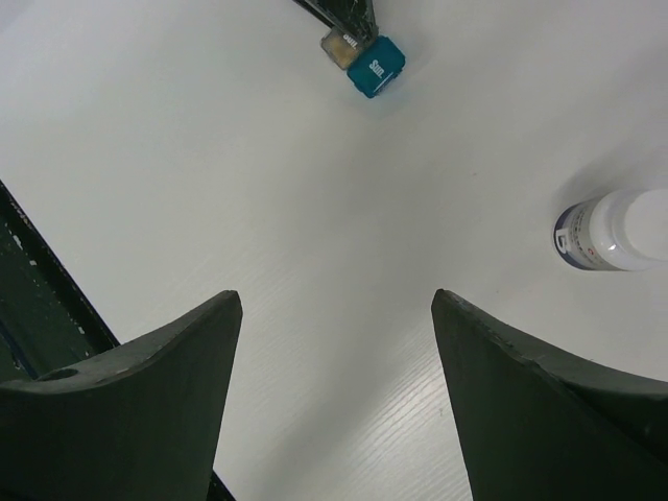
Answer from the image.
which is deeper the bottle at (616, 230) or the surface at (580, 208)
The surface at (580, 208)
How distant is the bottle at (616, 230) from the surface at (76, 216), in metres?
0.410 metres
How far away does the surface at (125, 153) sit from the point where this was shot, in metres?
0.355 metres
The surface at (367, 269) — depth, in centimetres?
32.3 centimetres
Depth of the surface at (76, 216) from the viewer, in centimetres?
35.9 centimetres
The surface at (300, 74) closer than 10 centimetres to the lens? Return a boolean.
False
